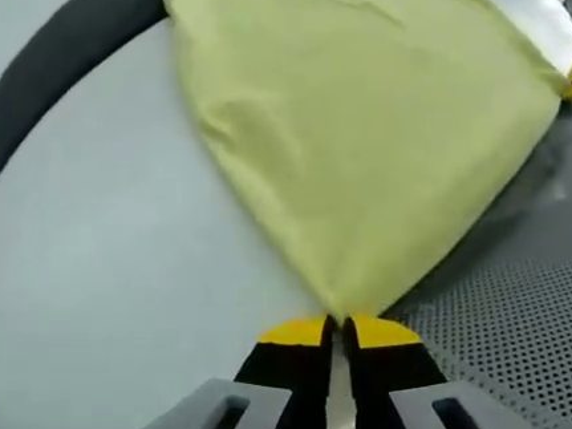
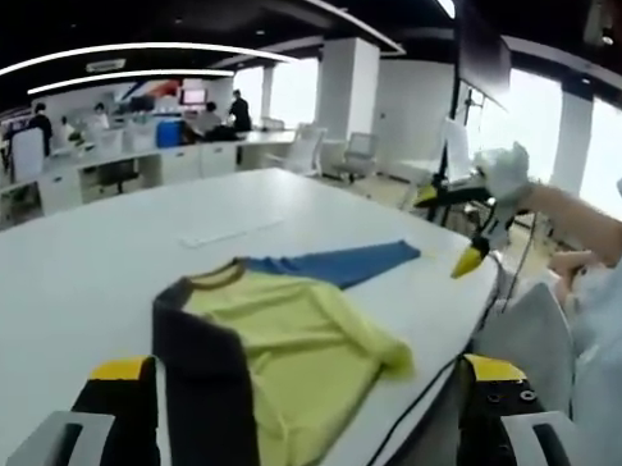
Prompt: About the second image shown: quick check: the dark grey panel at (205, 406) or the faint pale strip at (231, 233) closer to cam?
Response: the dark grey panel

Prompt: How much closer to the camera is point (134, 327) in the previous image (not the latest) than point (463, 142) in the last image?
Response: 86 cm

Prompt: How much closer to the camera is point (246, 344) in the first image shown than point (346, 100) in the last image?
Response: 404 cm

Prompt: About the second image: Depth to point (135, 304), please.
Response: 39 cm

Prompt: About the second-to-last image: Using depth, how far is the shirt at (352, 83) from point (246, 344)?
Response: 16 cm

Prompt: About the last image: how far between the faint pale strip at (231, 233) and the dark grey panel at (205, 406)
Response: 49 cm

